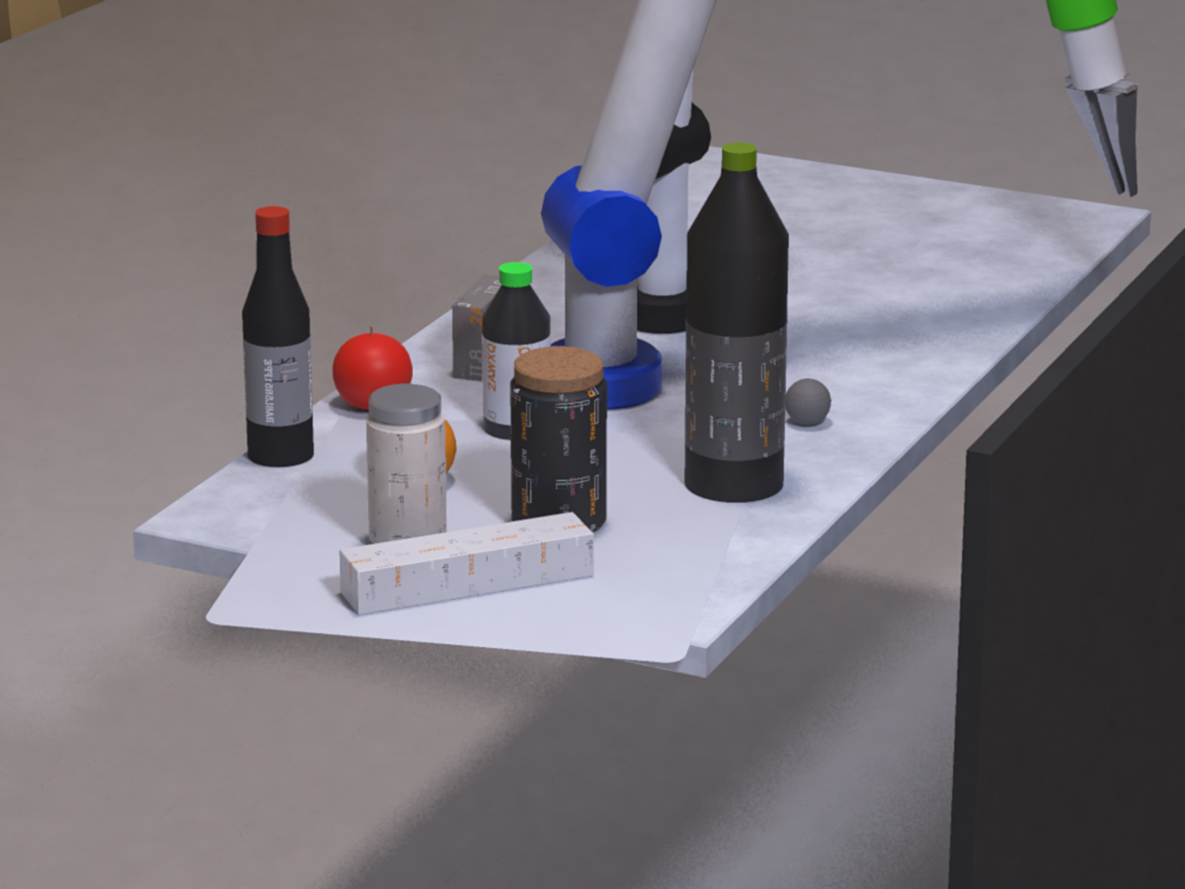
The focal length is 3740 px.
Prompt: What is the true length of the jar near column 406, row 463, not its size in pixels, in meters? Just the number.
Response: 0.13

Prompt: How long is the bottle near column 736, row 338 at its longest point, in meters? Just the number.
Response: 0.32

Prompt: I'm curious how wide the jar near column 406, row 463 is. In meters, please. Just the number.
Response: 0.06

